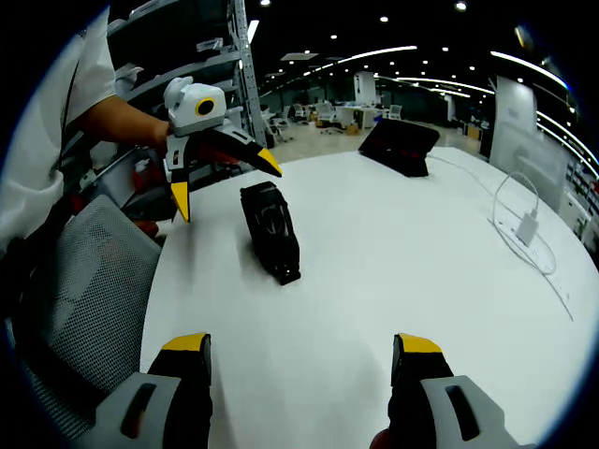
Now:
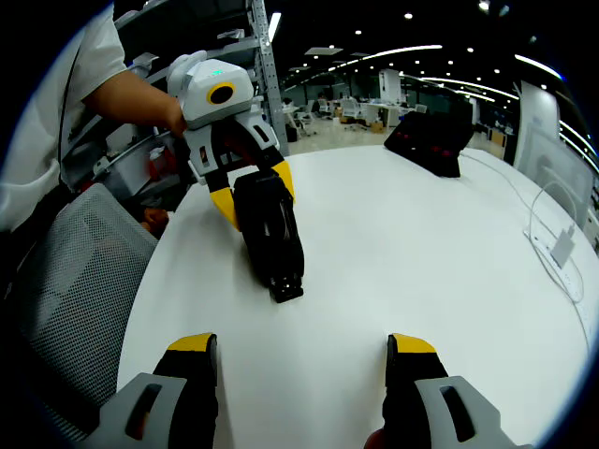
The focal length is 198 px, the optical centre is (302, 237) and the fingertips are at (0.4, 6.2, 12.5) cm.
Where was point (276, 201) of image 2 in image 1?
[277, 204]
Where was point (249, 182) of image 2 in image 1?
[253, 193]
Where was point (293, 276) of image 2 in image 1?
[292, 263]
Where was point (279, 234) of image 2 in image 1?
[280, 232]
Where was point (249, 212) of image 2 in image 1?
[256, 215]
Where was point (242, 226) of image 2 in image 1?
[250, 226]
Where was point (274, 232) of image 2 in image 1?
[277, 230]
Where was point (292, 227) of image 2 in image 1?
[289, 226]
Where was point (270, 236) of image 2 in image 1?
[275, 233]
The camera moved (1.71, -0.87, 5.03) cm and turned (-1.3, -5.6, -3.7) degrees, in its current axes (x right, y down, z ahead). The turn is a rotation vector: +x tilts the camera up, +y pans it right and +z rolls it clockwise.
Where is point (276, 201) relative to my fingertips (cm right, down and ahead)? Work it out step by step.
Match in image 1: (277, 204)
Lens distortion: small
Corrected for the turn = (277, 204) rotated by (1.3, 5.6, 3.7) degrees = (299, 199)
Disparity in x = 299 - 276 = 23 px
Pixels from centre = 299 - 302 = -3 px
Depth = (focal length * move right - pixels from centre * move ahead) / disparity = (198 * 1.71 - (-3) * 5.03) / 23 = (338.58 - (-15.09)) / 23 = 353.67 / 23 = 15.4 cm
Right of the camera = (x - centre x) * depth / focal length = (276 - 302) * 15.4 / 198 = -2.0 cm
Down from the camera = (y - centre y) * depth / focal length = (201 - 237) * 15.4 / 198 = -2.8 cm
From the fingertips = (right, down, depth) - fingertips = (-2.0, -2.8, 15.4) - (0.4, 6.2, 12.5) = (-2.4, -9.0, 2.9) cm
Would the fingertips close on that exact spot? no
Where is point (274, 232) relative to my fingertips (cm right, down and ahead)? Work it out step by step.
Match in image 1: (277, 230)
Lens distortion: small
Corrected for the turn = (277, 230) rotated by (1.3, 5.6, 3.7) degrees = (297, 225)
Disparity in x = 297 - 274 = 23 px
Pixels from centre = 297 - 302 = -5 px
Depth = (focal length * move right - pixels from centre * move ahead) / disparity = (198 * 1.71 - (-5) * 5.03) / 23 = (338.58 - (-25.15)) / 23 = 363.73 / 23 = 15.8 cm
Right of the camera = (x - centre x) * depth / focal length = (274 - 302) * 15.8 / 198 = -2.2 cm
Down from the camera = (y - centre y) * depth / focal length = (232 - 237) * 15.8 / 198 = -0.4 cm
From the fingertips = (right, down, depth) - fingertips = (-2.2, -0.4, 15.8) - (0.4, 6.2, 12.5) = (-2.6, -6.6, 3.3) cm
Would the fingertips close on that exact spot? no
